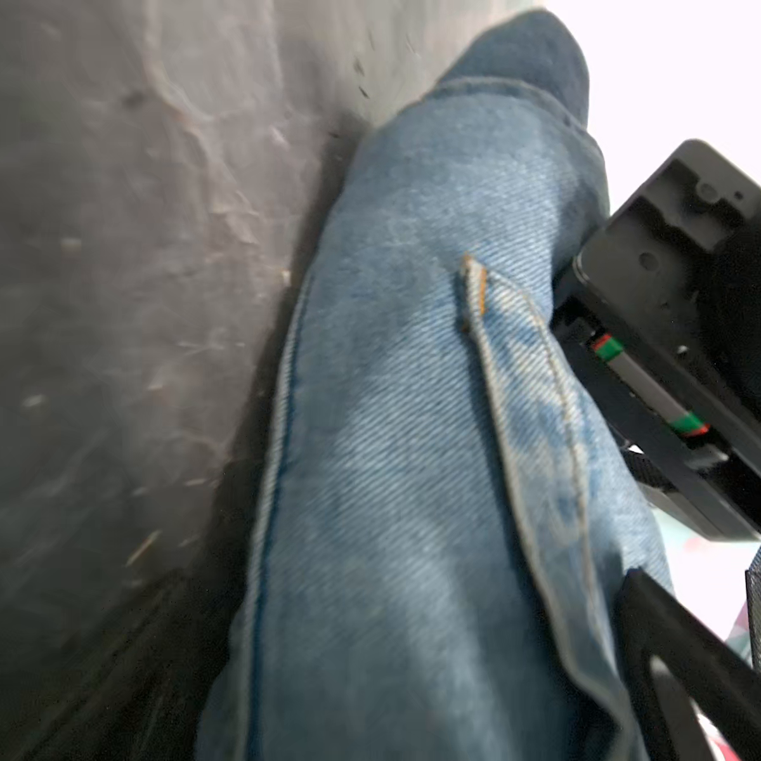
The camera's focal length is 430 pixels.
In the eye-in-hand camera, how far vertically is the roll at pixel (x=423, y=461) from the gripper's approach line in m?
Up 0.041 m.
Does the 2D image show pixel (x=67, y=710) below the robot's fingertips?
Yes.
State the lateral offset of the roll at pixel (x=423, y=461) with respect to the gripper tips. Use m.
Right 0.004 m.
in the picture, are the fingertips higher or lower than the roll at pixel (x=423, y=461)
Lower.
